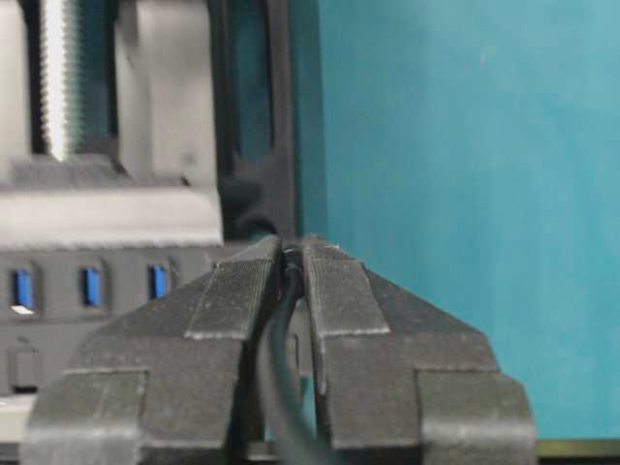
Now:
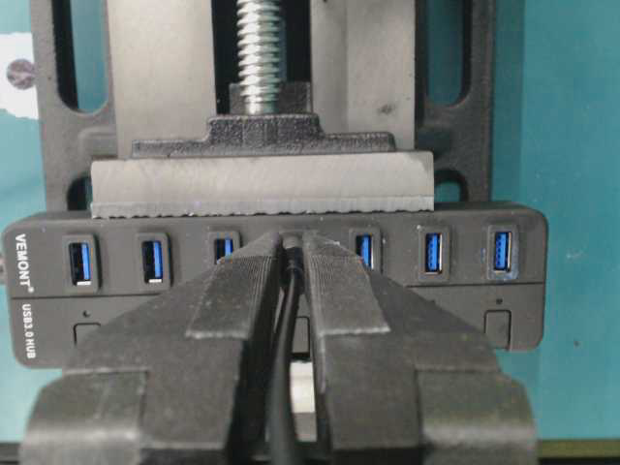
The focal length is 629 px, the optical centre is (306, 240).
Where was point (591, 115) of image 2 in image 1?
[386, 172]
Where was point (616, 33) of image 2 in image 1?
[401, 102]
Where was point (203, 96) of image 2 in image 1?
[17, 148]
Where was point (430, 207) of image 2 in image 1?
[220, 243]
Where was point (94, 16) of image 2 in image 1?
out of view
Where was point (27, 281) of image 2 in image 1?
out of view
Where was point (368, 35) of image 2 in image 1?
[171, 96]
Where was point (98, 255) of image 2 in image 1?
out of view
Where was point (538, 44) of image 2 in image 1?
[335, 111]
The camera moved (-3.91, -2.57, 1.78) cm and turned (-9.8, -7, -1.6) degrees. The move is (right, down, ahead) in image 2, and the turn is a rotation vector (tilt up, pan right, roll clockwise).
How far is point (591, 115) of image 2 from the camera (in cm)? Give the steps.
In image 1: (386, 172)
Lens distortion: small
With the camera's turn undone = (386, 172) rotated by (9.8, 7, 1.6) degrees = (474, 60)
Disparity in x = 474 − 591 = -117 px
Pixels from centre = 474 − 306 = 168 px
Depth = (focal length × move right − pixels from centre × move ahead) / disparity = (629 × (-3.91) − 168 × 1.78) / (-117) = (-2459.39 − 299.04) / (-117) = -2758.43 / (-117) = 23.6 cm
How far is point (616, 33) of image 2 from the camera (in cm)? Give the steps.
In image 1: (401, 102)
Lens distortion: small
With the camera's turn undone = (401, 102) rotated by (9.8, 7, 1.6) degrees = (495, -18)
Disparity in x = 495 − 616 = -121 px
Pixels from centre = 495 − 306 = 189 px
Depth = (focal length × move right − pixels from centre × move ahead) / disparity = (629 × (-3.91) − 189 × 1.78) / (-121) = (-2459.39 − 336.42) / (-121) = -2795.81 / (-121) = 23.1 cm
